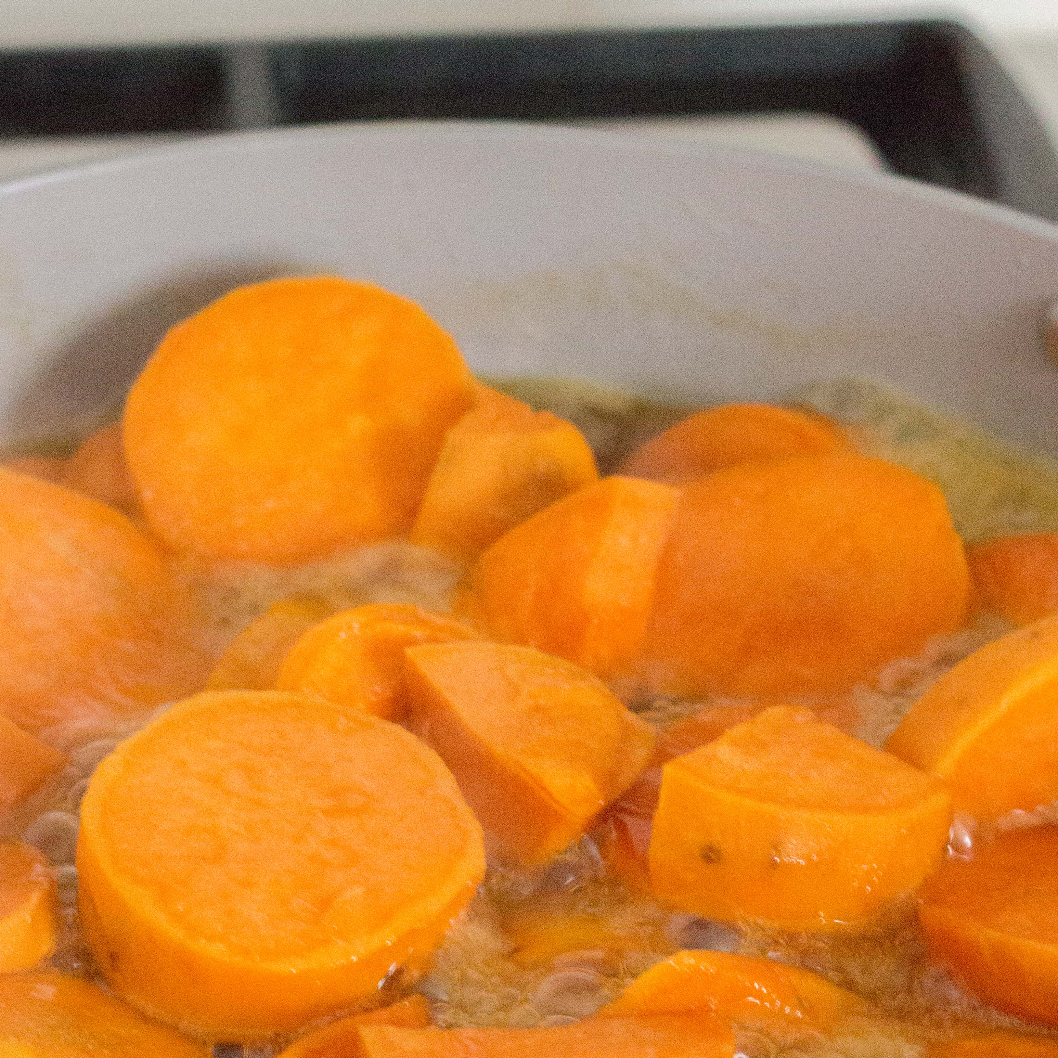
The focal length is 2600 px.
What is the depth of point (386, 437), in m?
0.43
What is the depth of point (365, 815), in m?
0.35
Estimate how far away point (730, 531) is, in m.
0.40
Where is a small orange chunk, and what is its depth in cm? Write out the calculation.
Location: (269, 860)
Edges: (81, 895), (479, 828)
Size in the image = √((479 - 81)² + (895 - 828)²) = 404 px
Actual size ≈ 5.3 cm
Distance = focal length · actual size / size in the image = 2600 · 5.3 / 404 = 34.1 cm
